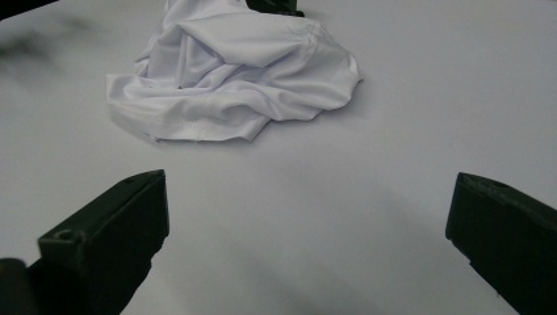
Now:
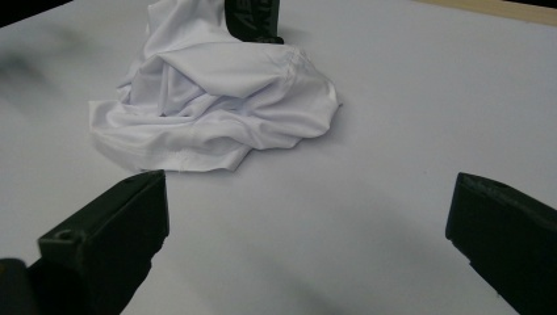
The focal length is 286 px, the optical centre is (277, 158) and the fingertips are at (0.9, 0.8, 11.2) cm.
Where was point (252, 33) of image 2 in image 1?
[271, 8]
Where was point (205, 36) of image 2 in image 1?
[224, 8]
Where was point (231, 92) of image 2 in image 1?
[251, 60]
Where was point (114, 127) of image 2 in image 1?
[131, 99]
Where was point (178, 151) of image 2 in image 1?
[194, 121]
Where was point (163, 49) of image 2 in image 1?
[182, 19]
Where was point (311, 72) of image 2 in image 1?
[333, 44]
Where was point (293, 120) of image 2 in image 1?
[313, 90]
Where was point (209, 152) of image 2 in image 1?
[226, 123]
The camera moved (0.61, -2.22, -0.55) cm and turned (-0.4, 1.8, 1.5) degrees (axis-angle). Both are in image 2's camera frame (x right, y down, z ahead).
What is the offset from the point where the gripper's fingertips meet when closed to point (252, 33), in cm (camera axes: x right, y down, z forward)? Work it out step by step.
In image 1: (271, 8)
Lens distortion: small
With the camera's turn undone = (271, 8) rotated by (0.4, -1.8, -1.5) degrees = (258, 6)
Disparity in y = 6 - 33 = -27 px
Pixels from centre = 6 - 158 = -152 px
Depth = (focal length * move down - pixels from centre * move ahead) / disparity = (286 * (-2.22) - (-152) * (-0.55)) / (-27) = (-634.92 - 83.6) / (-27) = -718.52 / (-27) = 26.6 cm
Right of the camera = (x - centre x) * depth / focal length = (252 - 277) * 26.6 / 286 = -2.3 cm
Down from the camera = (y - centre y) * depth / focal length = (33 - 158) * 26.6 / 286 = -11.6 cm
Offset = (right, down, depth) - fingertips = (-2.3, -11.6, 26.6) - (0.9, 0.8, 11.2) = (-3.2, -12.4, 15.4) cm
Between the fingers? no
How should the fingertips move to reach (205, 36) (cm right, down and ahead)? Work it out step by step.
In image 1: (224, 8)
Lens distortion: small
With the camera's turn undone = (224, 8) rotated by (0.4, -1.8, -1.5) degrees = (210, 6)
Disparity in y = 6 - 36 = -30 px
Pixels from centre = 6 - 158 = -152 px
Depth = (focal length * move down - pixels from centre * move ahead) / disparity = (286 * (-2.22) - (-152) * (-0.55)) / (-30) = (-634.92 - 83.6) / (-30) = -718.52 / (-30) = 24.0 cm
Right of the camera = (x - centre x) * depth / focal length = (205 - 277) * 24.0 / 286 = -6.0 cm
Down from the camera = (y - centre y) * depth / focal length = (36 - 158) * 24.0 / 286 = -10.2 cm
Offset = (right, down, depth) - fingertips = (-6.0, -10.2, 24.0) - (0.9, 0.8, 11.2) = (-6.9, -11.0, 12.8) cm
Between the fingers? no
